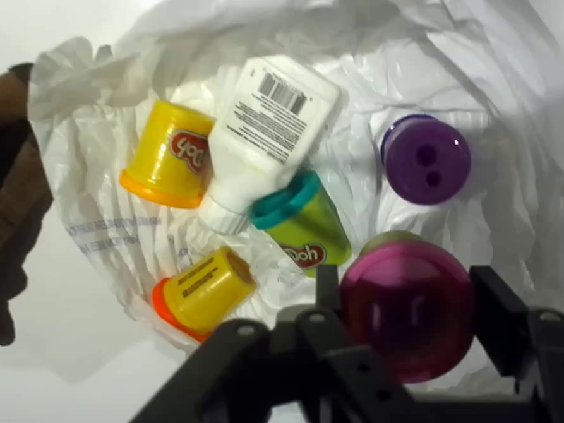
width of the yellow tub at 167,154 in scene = 43 millimeters
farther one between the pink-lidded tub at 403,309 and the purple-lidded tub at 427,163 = the purple-lidded tub
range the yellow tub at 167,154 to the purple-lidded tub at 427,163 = 151 millimeters
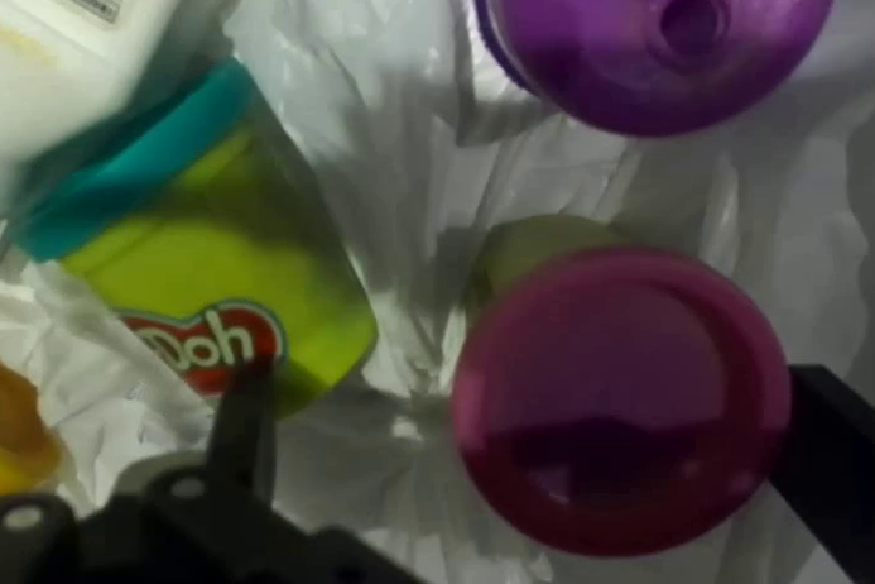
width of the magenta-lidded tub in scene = 52 millimeters
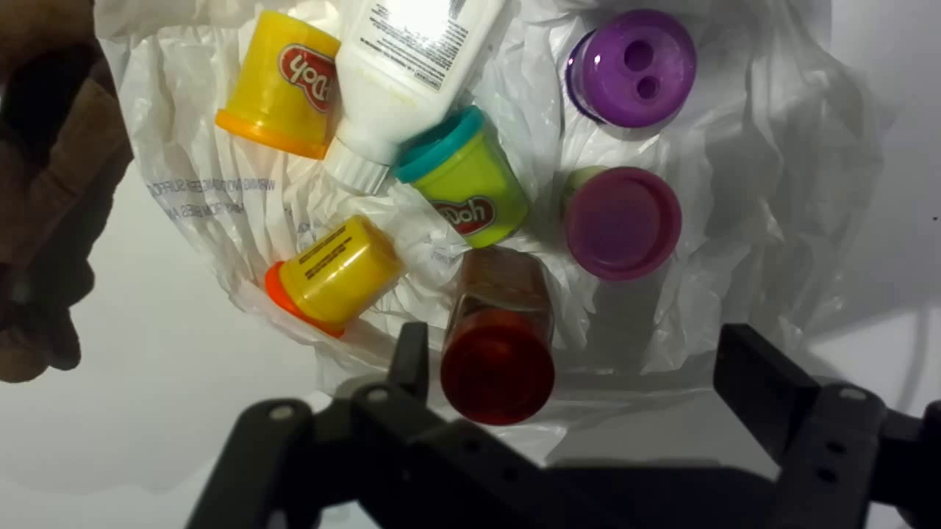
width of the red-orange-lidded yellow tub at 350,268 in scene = 43 millimeters
